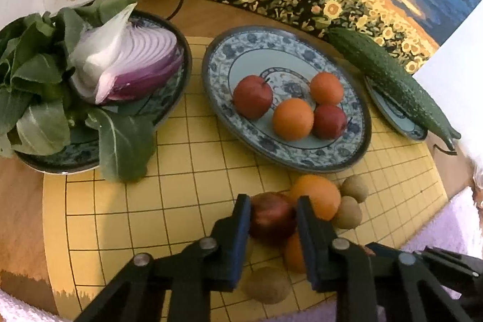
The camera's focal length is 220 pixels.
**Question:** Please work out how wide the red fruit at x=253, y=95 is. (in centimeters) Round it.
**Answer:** 3 cm.

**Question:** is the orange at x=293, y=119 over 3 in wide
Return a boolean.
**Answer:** False

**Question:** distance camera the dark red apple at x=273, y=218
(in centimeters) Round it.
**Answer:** 12 cm.

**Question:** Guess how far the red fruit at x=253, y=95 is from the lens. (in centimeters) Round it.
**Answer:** 15 cm.

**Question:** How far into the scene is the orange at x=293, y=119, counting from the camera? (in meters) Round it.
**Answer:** 0.16 m.

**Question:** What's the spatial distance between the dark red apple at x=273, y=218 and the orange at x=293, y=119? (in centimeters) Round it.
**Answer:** 7 cm.

